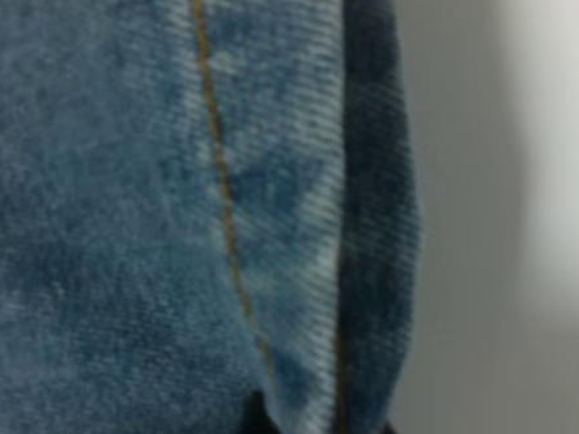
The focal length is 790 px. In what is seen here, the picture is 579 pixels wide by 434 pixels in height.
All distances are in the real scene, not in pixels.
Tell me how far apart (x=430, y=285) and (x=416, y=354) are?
1.4 cm

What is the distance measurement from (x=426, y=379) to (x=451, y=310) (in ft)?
0.049

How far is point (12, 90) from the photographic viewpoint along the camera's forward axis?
0.390 feet

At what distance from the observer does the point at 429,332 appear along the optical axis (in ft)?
0.484

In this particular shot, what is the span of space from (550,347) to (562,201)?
0.029 metres

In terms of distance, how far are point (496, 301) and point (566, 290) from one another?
13 mm

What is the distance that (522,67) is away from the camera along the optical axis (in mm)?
134

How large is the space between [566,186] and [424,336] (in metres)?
0.037

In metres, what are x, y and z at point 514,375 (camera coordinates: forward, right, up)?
(0.152, 0.043, -0.030)

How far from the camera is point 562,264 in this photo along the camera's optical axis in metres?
0.145

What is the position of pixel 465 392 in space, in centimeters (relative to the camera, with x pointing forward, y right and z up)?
(15.3, 3.4, -3.4)

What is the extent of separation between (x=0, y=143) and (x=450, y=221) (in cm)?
7.6

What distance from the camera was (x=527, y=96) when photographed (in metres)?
0.135

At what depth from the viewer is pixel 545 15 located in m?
0.130

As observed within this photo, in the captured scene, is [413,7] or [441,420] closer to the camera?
[413,7]

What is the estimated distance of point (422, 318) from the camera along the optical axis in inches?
5.76

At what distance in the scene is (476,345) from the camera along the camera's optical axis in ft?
0.490

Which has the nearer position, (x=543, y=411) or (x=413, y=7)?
(x=413, y=7)

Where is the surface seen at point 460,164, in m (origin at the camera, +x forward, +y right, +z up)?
(0.138, 0.029, 0.009)

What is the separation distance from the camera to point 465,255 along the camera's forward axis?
144 millimetres
